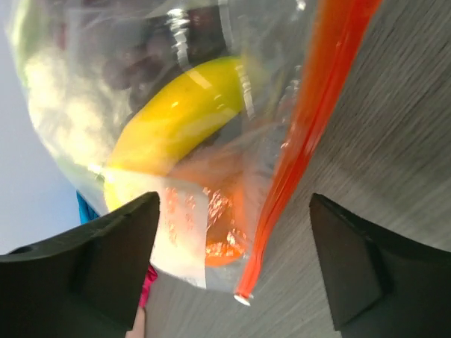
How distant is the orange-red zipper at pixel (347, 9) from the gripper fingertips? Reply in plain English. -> It measures 104 millimeters.
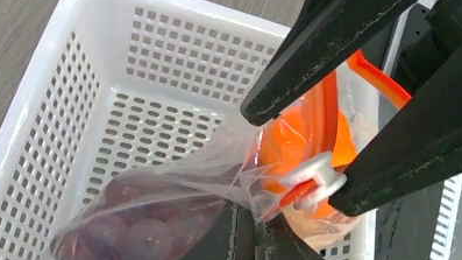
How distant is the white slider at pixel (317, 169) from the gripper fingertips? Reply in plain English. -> It measures 41 millimeters.
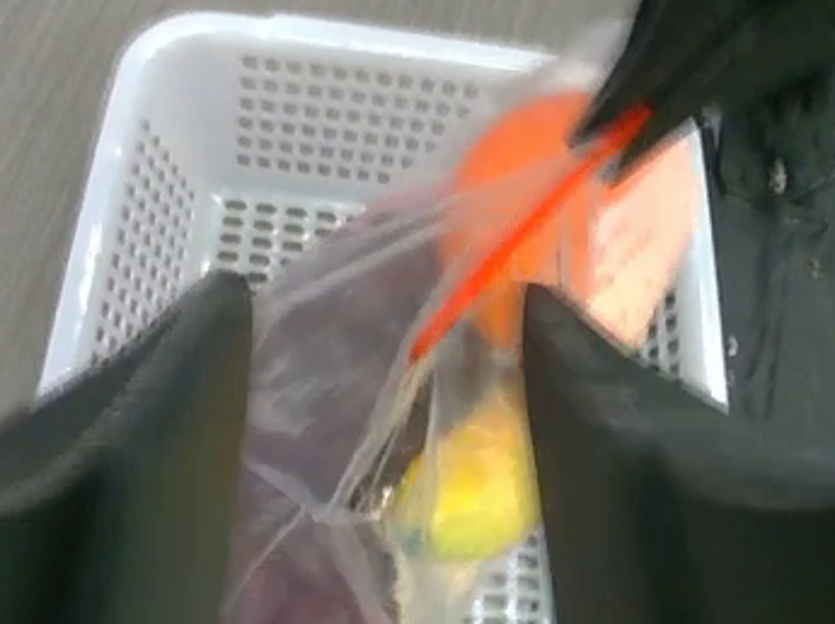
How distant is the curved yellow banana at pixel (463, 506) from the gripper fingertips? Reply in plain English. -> It measures 115 millimeters.
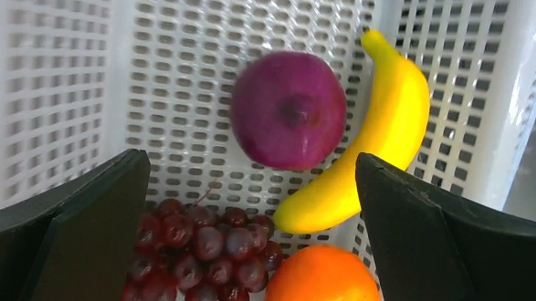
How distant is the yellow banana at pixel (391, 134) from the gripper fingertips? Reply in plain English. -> It measures 103 millimeters.
